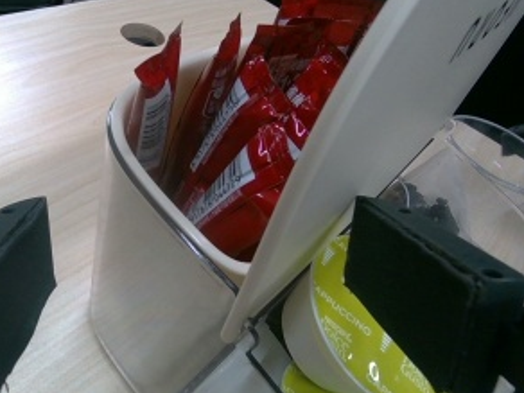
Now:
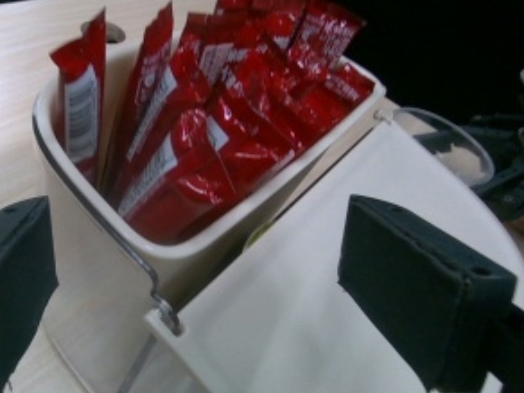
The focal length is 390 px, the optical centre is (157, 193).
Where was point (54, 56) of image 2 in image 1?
[137, 71]
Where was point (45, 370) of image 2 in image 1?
[94, 372]
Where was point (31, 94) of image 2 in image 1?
[75, 97]
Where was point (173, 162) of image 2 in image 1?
[250, 176]
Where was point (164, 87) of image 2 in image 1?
[234, 99]
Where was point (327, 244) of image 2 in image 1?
hidden
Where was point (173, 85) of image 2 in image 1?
[245, 98]
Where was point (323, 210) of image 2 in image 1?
hidden
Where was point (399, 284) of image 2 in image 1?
on the gripper
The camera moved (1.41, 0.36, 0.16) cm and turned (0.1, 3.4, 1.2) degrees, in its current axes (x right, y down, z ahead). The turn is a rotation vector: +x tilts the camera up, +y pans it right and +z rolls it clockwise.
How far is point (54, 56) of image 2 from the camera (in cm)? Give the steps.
Same point in image 1: (137, 71)
Lens distortion: small
With the camera's turn undone = (137, 71) rotated by (-0.1, -3.4, -1.2) degrees = (111, 72)
Shift in x = 111 - 54 = 57 px
Pixels from centre = 111 - 157 = -46 px
Depth = (focal length * move right - pixels from centre * move ahead) / shift = (390 * 1.41 - (-46) * 0.16) / 57 = (549.9 - (-7.36)) / 57 = 557.26 / 57 = 9.8 cm
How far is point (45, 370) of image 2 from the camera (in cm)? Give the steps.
Same point in image 1: (94, 372)
Lens distortion: small
With the camera's turn undone = (94, 372) rotated by (-0.1, -3.4, -1.2) degrees = (74, 376)
Shift in x = 74 - 45 = 29 px
Pixels from centre = 74 - 157 = -83 px
Depth = (focal length * move right - pixels from centre * move ahead) / shift = (390 * 1.41 - (-83) * 0.16) / 29 = (549.9 - (-13.28)) / 29 = 563.18 / 29 = 19.4 cm
